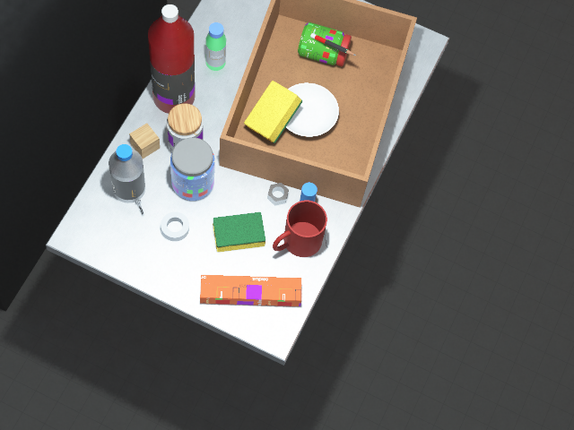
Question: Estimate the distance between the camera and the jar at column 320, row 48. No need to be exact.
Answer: 2.4 metres

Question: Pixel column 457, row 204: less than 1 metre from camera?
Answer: No

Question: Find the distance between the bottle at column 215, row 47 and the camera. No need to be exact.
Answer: 2.4 metres

